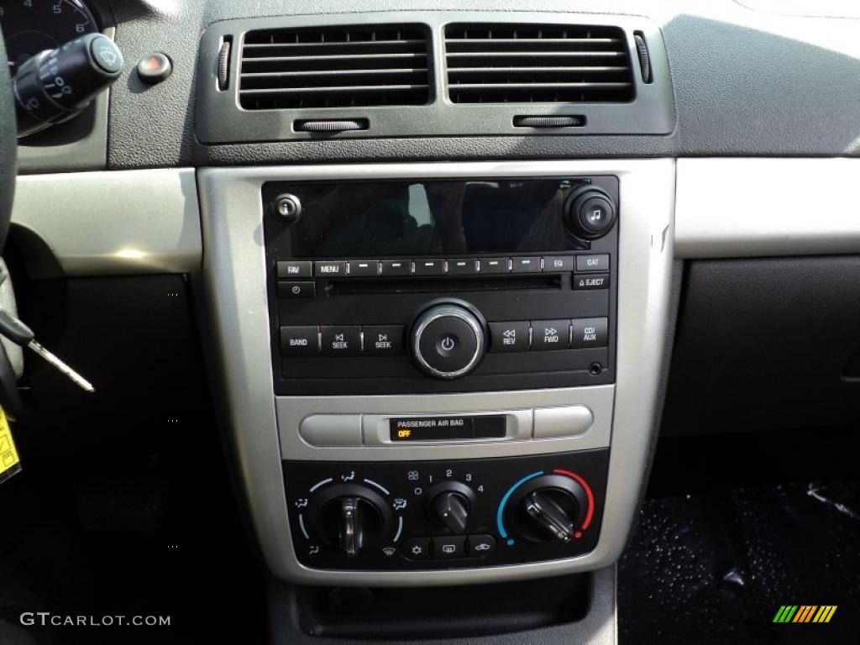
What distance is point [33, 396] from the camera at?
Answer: 742 millimeters
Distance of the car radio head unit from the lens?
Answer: 660 millimeters
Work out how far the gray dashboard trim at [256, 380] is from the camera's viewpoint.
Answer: 677 millimeters
